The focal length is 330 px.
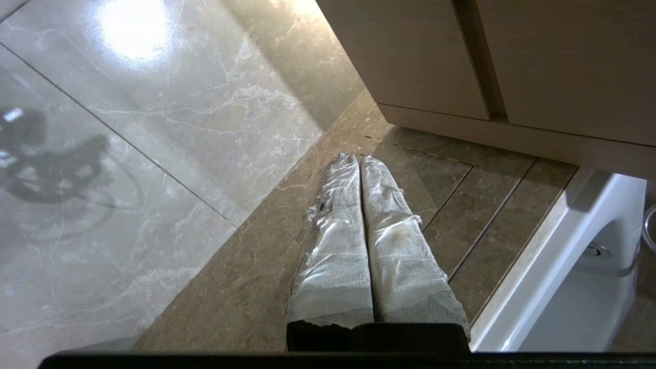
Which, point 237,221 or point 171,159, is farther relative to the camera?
point 237,221

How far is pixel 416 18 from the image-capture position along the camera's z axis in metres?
0.452

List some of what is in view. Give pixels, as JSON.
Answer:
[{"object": "white fixture", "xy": [579, 267]}]

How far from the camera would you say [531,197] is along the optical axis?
0.483 metres

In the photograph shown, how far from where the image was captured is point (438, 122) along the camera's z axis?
60.8 centimetres

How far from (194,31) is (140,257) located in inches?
19.99

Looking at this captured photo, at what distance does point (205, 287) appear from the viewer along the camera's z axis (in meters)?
0.783

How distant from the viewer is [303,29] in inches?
31.76

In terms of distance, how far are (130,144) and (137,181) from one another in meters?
0.079

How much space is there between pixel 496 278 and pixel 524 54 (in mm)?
283

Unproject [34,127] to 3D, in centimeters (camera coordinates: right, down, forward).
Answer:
(-51.9, -10.7, 57.9)

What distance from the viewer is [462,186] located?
0.564 meters

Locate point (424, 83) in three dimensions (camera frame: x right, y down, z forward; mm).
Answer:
(161, -173, 550)

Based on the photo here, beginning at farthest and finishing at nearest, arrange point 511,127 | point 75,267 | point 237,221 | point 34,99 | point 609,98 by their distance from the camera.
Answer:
1. point 237,221
2. point 75,267
3. point 34,99
4. point 511,127
5. point 609,98

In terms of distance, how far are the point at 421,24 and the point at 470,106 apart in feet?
0.490

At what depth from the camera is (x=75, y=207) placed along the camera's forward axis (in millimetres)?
649

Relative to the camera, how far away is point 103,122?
63.4 cm

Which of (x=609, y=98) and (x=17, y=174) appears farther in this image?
(x=17, y=174)
